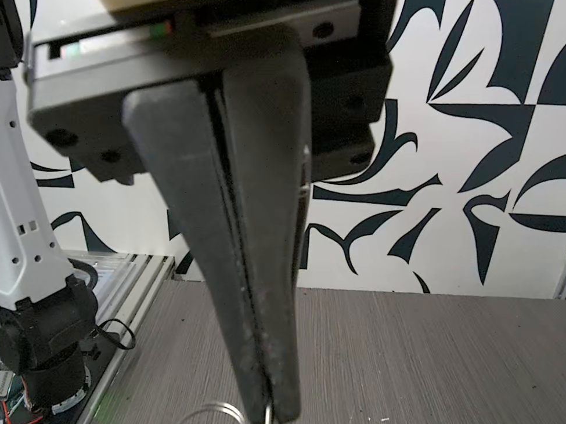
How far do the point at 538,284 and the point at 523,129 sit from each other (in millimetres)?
285

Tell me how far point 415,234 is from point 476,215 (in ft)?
0.349

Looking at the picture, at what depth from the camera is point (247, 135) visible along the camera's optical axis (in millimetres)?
92

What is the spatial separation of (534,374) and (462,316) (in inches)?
4.72

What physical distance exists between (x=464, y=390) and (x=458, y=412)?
36mm

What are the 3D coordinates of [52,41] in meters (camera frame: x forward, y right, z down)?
(0.104, -0.062, -0.043)

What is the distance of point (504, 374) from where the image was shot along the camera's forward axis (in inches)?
20.21

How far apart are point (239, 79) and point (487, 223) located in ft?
2.315

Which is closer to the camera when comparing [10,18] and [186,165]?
[186,165]

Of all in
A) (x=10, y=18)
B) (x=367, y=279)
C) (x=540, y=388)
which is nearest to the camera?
(x=10, y=18)

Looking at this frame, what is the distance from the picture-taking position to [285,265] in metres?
0.092

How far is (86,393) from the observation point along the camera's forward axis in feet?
1.465

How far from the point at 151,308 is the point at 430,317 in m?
0.438

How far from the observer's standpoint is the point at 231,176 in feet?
0.309

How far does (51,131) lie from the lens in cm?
10.2

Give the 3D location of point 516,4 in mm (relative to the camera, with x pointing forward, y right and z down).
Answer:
(568, 326, -271)

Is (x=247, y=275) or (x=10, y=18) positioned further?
(x=10, y=18)

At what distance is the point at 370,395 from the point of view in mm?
473

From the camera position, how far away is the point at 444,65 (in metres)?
0.602

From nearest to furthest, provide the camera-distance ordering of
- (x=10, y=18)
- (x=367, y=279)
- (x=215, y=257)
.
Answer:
1. (x=215, y=257)
2. (x=10, y=18)
3. (x=367, y=279)

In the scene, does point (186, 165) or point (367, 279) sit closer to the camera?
point (186, 165)

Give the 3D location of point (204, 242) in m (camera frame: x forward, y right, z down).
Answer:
(0.091, -0.019, 0.007)

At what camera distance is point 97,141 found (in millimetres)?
109
